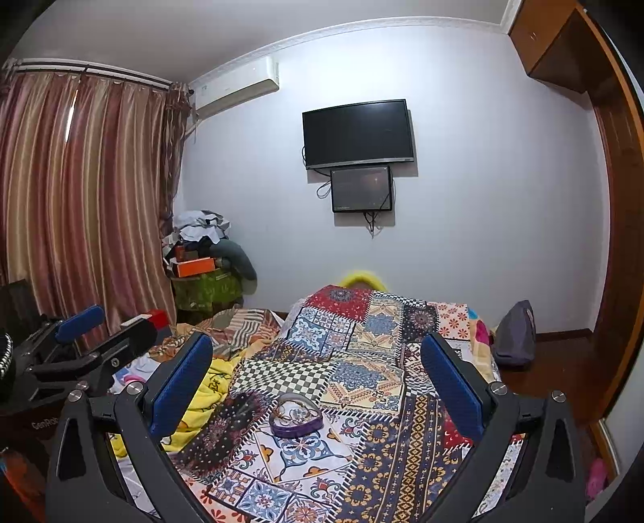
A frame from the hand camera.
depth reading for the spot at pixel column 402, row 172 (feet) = 5
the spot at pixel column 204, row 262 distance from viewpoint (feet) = 5
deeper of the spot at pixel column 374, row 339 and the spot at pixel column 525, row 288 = spot at pixel column 525, row 288
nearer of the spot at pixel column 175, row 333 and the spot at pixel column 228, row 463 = spot at pixel column 228, row 463
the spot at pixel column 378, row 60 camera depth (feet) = 4
